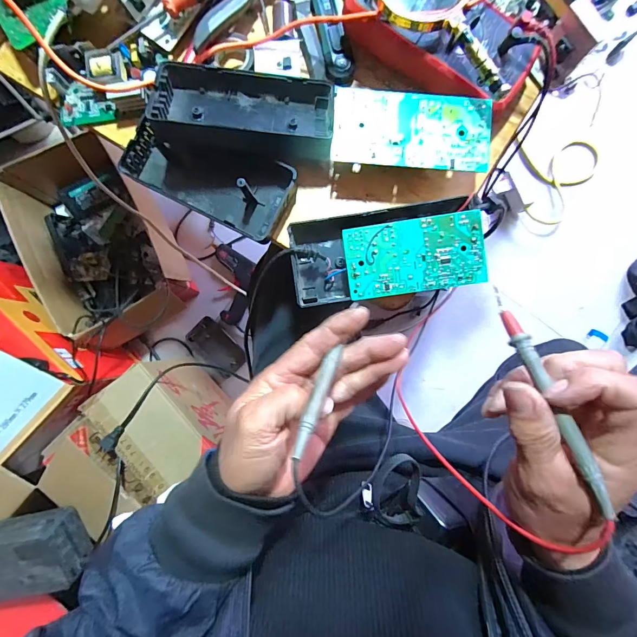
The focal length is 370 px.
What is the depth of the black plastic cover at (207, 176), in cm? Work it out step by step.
Edges: (135, 134), (290, 211)
True span ≈ 18.2 cm
Span in the image = √((290 − 135)² + (211 − 134)²) = 173 px
Distance = focal length × true span / span in the image = 370 × 18.2 / 173 = 38.9 cm
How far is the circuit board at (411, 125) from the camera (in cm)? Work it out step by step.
Edges: (333, 124), (491, 136)
True span ≈ 15.1 cm
Span in the image = √((491 − 333)² + (136 − 124)²) = 158 px
Distance = focal length × true span / span in the image = 370 × 15.1 / 158 = 35.4 cm
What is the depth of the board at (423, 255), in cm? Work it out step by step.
Edges: (345, 266), (484, 245)
True span ≈ 13.0 cm
Span in the image = √((484 − 345)² + (266 − 245)²) = 141 px
Distance = focal length × true span / span in the image = 370 × 13.0 / 141 = 34.1 cm
